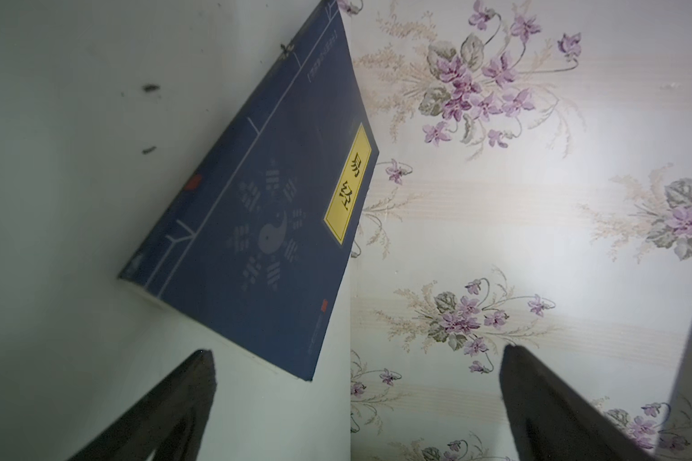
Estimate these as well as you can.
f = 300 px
Operator: To centre the navy book in a zoomed-in view, which direction should the image itself be dragged, right or left?
Robot: right
Operator: Which half of a mirrored copy of this photo contains the navy book, left or right?
Robot: right
